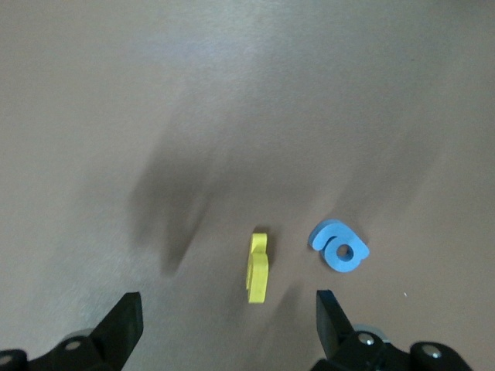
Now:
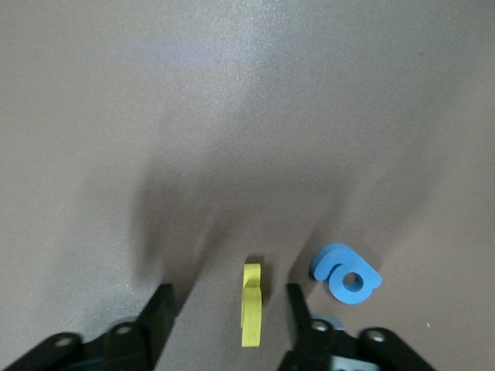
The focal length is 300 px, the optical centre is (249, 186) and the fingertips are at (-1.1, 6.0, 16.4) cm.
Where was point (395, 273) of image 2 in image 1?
[381, 248]
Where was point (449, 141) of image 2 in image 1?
[432, 136]
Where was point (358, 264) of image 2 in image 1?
[350, 238]
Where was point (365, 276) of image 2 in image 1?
[355, 248]
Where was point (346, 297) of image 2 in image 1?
[338, 266]
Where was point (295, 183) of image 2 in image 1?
[299, 165]
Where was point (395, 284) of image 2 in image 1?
[380, 257]
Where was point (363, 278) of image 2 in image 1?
[354, 250]
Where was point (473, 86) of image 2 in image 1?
[454, 90]
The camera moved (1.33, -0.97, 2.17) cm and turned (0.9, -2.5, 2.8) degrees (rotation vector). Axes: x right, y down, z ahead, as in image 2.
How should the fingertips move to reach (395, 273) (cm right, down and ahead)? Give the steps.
In image 1: (381, 248)
Lens distortion: small
Without the rotation = (381, 248) rotated by (-0.9, 2.5, -2.8) degrees = (400, 247)
Shift in y = 247 - 273 = -26 px
Pixels from centre = 247 - 186 = 61 px
Depth = (focal length · move down - pixels from centre · move ahead) / shift = (300 · (-0.97) - 61 · 2.17) / (-26) = (-291 - 132.37) / (-26) = -423.37 / (-26) = 16.3 cm
Right of the camera = (x - centre x) · depth / focal length = (395 - 249) · 16.3 / 300 = 7.9 cm
Down from the camera = (y - centre y) · depth / focal length = (273 - 186) · 16.3 / 300 = 4.7 cm
Offset = (right, down, depth) - fingertips = (7.9, 4.7, 16.3) - (-1.1, 6.0, 16.4) = (9.0, -1.3, -0.1) cm
Would closing now pinch that exact spot? no
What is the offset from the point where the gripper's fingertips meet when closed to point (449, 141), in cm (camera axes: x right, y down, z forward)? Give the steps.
In image 1: (432, 136)
Lens distortion: small
Without the rotation = (432, 136) rotated by (-0.9, 2.5, -2.8) degrees = (447, 130)
Shift in y = 130 - 141 = -11 px
Pixels from centre = 130 - 186 = -56 px
Depth = (focal length · move down - pixels from centre · move ahead) / shift = (300 · (-0.97) - (-56) · 2.17) / (-11) = (-291 - (-121.52)) / (-11) = -169.48 / (-11) = 15.4 cm
Right of the camera ≈ 10.4 cm
Down from the camera ≈ -2.4 cm
Offset = (right, down, depth) - fingertips = (10.4, -2.4, 15.4) - (-1.1, 6.0, 16.4) = (11.5, -8.4, -1.0) cm
Would closing now pinch that exact spot? no
